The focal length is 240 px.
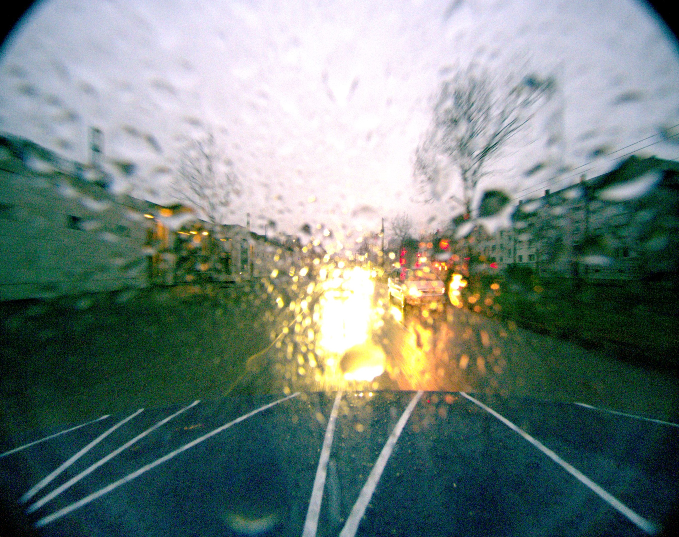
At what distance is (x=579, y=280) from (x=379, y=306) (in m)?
37.2

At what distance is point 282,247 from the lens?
163 feet

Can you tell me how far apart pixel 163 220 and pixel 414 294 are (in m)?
17.6

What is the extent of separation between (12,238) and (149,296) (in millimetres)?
4941

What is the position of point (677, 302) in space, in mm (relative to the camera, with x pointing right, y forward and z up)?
(14601, 10351, -1361)

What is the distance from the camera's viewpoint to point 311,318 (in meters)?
8.30

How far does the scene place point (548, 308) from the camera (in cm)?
826

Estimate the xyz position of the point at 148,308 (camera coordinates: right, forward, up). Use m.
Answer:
(-7.52, 9.31, -1.45)

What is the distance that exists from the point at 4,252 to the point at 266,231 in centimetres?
3520

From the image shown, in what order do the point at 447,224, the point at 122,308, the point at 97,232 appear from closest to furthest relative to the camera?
the point at 122,308, the point at 97,232, the point at 447,224

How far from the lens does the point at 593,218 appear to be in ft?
118

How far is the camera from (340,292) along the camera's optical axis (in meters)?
16.8

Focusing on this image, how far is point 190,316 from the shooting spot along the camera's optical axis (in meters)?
7.97

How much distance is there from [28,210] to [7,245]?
1.54 m

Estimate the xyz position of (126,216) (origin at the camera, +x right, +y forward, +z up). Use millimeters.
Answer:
(-12261, 13628, 3133)

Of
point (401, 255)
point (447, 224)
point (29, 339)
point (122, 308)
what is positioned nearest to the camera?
point (29, 339)

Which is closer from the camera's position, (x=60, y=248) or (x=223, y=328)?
(x=223, y=328)

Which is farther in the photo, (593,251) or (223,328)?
(593,251)

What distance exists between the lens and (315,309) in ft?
33.3

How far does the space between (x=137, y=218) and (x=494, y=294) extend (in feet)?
68.4

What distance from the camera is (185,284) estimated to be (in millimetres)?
21742

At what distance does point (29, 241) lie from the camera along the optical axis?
31.0ft

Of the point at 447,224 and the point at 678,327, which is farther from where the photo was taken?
the point at 447,224
